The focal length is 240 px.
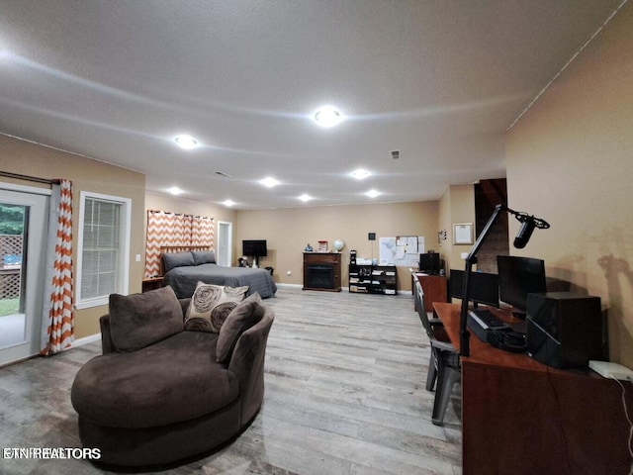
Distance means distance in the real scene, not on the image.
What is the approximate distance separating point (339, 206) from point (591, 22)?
5881mm

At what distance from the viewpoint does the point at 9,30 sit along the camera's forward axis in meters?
1.29

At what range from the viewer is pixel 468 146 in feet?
9.12

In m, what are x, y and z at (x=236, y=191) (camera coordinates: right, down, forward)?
(-1.76, -1.02, 5.30)

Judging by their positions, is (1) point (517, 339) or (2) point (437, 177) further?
(2) point (437, 177)

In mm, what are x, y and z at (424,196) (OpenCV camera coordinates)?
(2597, -984, 5746)

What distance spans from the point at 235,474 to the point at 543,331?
75.2 inches

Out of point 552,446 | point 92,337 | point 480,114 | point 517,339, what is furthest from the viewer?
point 92,337

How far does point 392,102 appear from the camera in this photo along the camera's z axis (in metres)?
1.92

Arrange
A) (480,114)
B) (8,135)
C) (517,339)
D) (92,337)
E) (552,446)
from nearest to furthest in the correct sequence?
(552,446)
(517,339)
(480,114)
(8,135)
(92,337)

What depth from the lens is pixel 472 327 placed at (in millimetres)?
1805

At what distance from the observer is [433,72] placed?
5.16 ft

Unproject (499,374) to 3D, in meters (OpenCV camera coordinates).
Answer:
(0.95, 0.71, 1.25)

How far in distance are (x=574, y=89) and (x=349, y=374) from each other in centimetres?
284

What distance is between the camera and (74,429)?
1.74 m

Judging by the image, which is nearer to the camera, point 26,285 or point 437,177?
point 26,285

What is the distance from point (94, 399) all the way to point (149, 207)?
5.09 meters

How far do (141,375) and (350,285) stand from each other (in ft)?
18.0

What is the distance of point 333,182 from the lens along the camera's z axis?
4504 millimetres

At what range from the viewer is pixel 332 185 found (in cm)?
474

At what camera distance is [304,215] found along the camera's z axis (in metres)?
7.41

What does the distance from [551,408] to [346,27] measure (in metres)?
2.19

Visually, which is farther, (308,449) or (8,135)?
(8,135)
